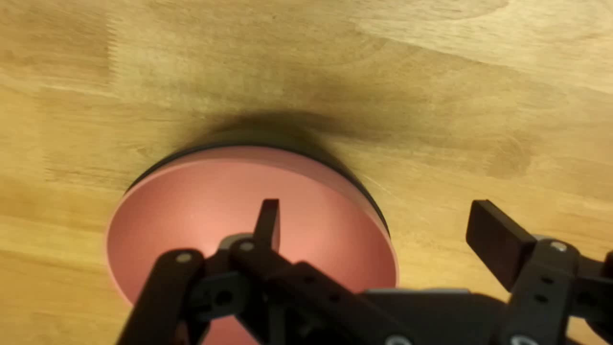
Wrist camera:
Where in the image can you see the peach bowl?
206,201

